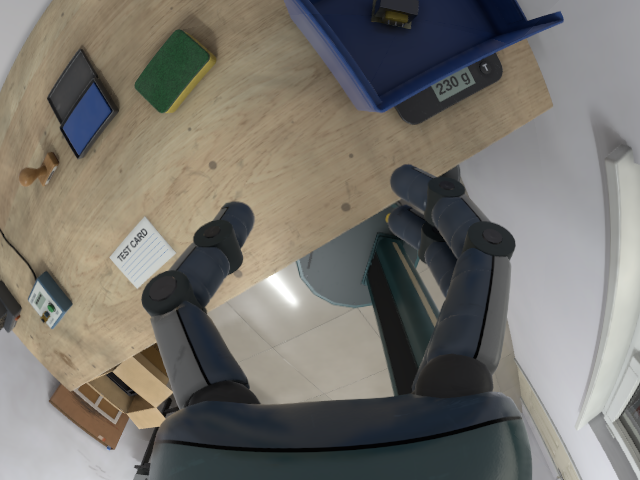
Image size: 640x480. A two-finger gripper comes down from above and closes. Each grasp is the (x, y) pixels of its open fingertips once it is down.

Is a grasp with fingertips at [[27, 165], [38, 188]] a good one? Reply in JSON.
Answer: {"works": true}

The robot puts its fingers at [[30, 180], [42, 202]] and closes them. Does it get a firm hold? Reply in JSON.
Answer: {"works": false, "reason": "slips"}

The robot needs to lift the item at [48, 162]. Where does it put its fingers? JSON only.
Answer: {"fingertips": [[27, 165], [39, 185]]}

